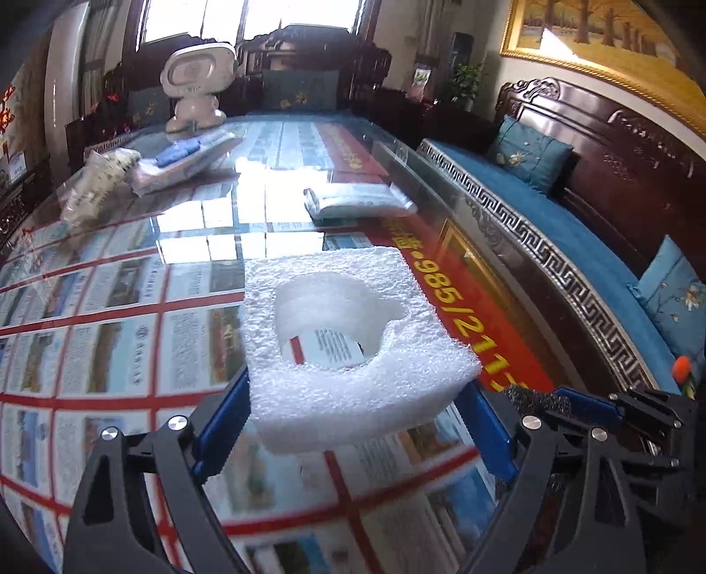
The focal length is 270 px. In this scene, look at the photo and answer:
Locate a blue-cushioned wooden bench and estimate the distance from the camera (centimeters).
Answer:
[574,247], 64.4 centimeters

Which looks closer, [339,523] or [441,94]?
[339,523]

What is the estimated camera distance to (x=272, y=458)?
0.405 feet

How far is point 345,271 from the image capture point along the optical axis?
12.1cm

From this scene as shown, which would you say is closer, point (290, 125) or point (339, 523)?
point (339, 523)

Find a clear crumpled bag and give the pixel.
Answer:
(97, 186)

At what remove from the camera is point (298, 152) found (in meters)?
0.481

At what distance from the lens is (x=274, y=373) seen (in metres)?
0.083

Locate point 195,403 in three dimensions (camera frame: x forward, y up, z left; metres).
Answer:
(0.134, -0.066, 0.096)

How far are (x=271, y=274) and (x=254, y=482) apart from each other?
10.9 centimetres

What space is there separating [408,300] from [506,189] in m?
1.043

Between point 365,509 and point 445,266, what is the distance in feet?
0.778

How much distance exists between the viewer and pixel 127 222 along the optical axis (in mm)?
246

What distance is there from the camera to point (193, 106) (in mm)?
583

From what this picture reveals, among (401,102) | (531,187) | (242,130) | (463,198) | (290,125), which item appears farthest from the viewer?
(401,102)

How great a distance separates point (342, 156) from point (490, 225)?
0.318 metres

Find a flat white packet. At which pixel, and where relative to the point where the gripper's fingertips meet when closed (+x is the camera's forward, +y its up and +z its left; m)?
(358, 201), offset (0.174, 0.144, -0.005)

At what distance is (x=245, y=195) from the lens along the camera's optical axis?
32.1 cm

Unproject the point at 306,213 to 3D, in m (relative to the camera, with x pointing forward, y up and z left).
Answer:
(0.306, 0.096, 0.057)

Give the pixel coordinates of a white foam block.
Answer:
(349, 336)

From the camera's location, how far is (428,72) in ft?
4.073
